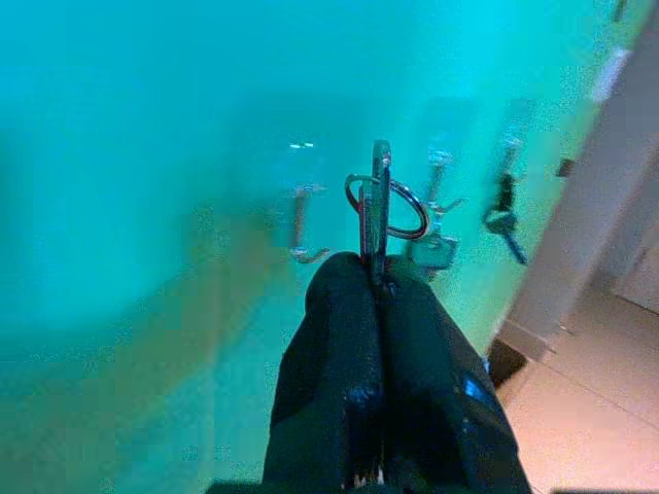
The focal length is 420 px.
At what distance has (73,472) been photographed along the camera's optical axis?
0.104 meters

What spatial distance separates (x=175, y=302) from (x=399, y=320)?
0.061 m

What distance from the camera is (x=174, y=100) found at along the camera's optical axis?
3.29 inches

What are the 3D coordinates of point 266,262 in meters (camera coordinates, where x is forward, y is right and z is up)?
(0.125, -0.020, -0.005)

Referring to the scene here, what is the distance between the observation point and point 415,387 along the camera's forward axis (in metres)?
0.062

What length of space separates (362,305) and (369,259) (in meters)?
0.019

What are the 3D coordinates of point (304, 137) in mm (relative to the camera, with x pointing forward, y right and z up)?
(113, -8, 29)

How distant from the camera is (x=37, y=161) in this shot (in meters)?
0.070

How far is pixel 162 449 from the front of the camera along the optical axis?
126 mm

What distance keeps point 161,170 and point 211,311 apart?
0.148 feet

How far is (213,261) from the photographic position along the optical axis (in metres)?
0.110

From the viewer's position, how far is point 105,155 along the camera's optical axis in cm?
7.8

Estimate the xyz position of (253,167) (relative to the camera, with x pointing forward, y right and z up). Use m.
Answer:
(0.105, -0.020, 0.020)

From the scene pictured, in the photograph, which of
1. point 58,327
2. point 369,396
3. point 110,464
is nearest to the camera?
point 369,396

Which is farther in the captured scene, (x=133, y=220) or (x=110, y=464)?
(x=110, y=464)

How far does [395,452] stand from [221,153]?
2.82 inches

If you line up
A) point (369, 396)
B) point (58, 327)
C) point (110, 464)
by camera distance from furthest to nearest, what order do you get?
point (110, 464) → point (58, 327) → point (369, 396)

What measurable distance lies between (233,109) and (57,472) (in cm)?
9.6

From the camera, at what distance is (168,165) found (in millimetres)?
89

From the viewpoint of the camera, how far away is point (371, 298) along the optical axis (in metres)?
0.080

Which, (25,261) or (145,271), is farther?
(145,271)

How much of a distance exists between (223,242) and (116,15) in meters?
0.055

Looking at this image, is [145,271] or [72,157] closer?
[72,157]
